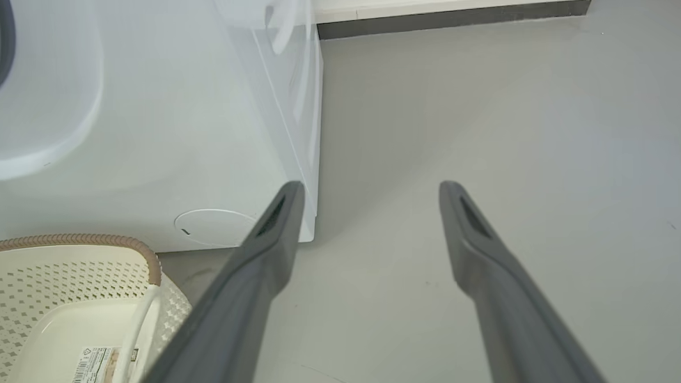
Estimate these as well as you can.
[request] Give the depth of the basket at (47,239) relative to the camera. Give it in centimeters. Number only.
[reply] 42.3
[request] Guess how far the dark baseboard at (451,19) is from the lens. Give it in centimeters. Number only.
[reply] 82.2
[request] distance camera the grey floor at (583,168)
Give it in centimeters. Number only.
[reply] 55.5
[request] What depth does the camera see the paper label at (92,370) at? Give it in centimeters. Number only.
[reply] 47.2
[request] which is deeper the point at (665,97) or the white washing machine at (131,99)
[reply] point at (665,97)
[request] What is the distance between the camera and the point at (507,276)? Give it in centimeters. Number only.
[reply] 7.5
